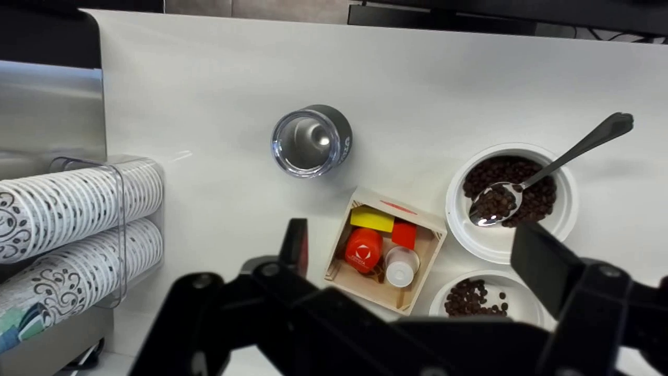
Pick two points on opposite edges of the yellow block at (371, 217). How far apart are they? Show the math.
True size ≈ 6.0 cm
Opposite edges: (351, 213), (393, 222)
Size in pixels = √((393 − 351)² + (222 − 213)²) = 43 px
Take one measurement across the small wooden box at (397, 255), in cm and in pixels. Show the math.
True size ≈ 13.7 cm
Opposite edges: (338, 232), (430, 269)
Size in pixels = √((430 − 338)² + (269 − 232)²) = 99 px
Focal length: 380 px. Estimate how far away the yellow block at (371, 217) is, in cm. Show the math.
Depth = focal length × true size / size in pixels = 380 × 6.0 / 43 = 53.0 cm
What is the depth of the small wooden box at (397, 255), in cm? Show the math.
Depth = focal length × true size / size in pixels = 380 × 13.7 / 99 = 52.6 cm
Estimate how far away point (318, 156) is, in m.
0.446
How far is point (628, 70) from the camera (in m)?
0.468
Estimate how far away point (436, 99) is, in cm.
51.9
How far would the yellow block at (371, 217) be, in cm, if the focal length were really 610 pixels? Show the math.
Depth = focal length × true size / size in pixels = 610 × 6.0 / 43 = 85.1 cm
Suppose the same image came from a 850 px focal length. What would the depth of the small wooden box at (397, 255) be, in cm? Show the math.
Depth = focal length × true size / size in pixels = 850 × 13.7 / 99 = 117.6 cm
